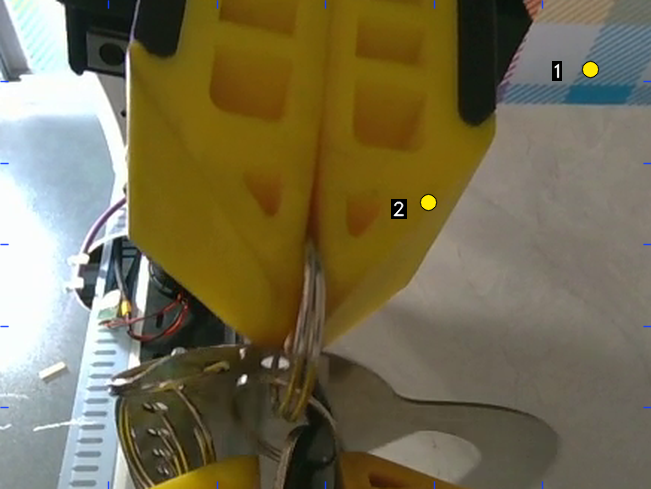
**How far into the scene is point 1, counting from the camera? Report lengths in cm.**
78.7cm

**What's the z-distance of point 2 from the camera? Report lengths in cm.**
7.6cm

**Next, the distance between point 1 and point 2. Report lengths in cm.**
81.4cm

